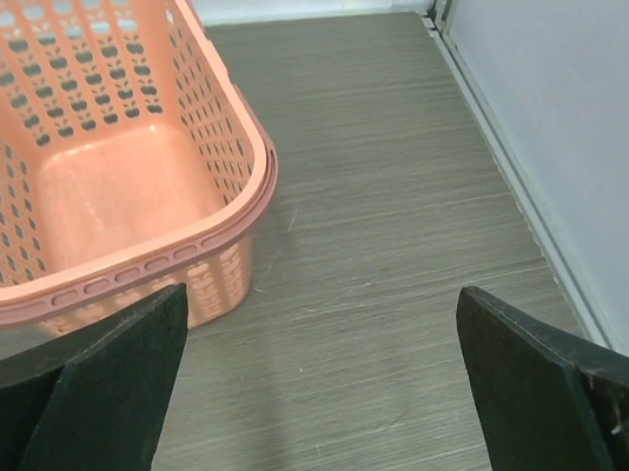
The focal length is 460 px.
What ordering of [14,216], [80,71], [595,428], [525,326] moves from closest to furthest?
[595,428], [525,326], [14,216], [80,71]

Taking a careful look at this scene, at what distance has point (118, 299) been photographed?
26.0cm

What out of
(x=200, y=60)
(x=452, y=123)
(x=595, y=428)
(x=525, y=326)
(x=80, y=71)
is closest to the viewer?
(x=595, y=428)

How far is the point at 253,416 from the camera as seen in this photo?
361 millimetres

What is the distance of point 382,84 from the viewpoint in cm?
57.5

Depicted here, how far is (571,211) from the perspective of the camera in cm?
48.2

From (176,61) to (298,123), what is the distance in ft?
0.52

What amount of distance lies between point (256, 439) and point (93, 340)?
0.941ft

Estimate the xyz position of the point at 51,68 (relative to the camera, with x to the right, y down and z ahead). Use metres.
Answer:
(-0.233, -0.148, 0.414)

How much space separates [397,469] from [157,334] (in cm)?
28.7

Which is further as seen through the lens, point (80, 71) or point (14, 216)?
point (80, 71)

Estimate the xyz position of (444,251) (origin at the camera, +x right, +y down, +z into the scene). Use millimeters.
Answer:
(127, 16, 449)

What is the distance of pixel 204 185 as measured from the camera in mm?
466

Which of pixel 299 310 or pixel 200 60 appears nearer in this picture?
pixel 200 60

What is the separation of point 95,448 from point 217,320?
12.27 inches

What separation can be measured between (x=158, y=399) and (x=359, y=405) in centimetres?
27.1

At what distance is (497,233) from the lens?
0.46 meters

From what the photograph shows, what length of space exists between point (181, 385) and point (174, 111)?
0.893 feet

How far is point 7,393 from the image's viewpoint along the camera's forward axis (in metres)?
0.07

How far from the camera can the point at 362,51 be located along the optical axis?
60.7 centimetres

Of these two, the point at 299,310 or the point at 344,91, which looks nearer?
the point at 299,310

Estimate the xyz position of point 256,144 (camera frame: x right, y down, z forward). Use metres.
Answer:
(-0.035, -0.055, 0.279)

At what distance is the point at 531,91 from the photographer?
526 mm
